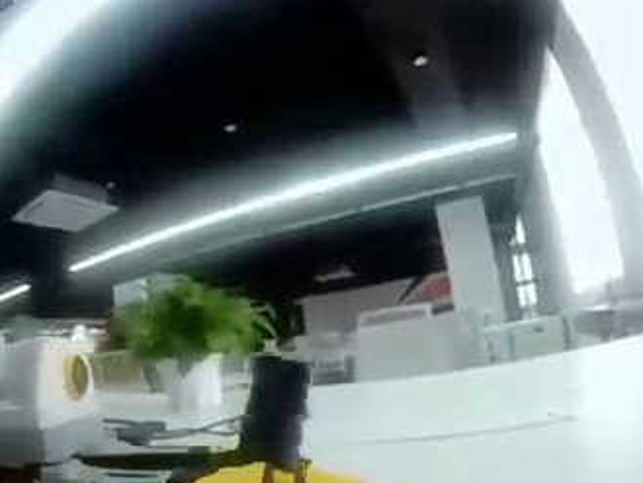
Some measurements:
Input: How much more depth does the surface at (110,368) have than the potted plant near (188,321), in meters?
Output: I'd say 2.34m.
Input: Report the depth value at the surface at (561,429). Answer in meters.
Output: Approximately 0.33m.
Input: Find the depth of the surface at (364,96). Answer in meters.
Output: I'd estimate 3.23m.
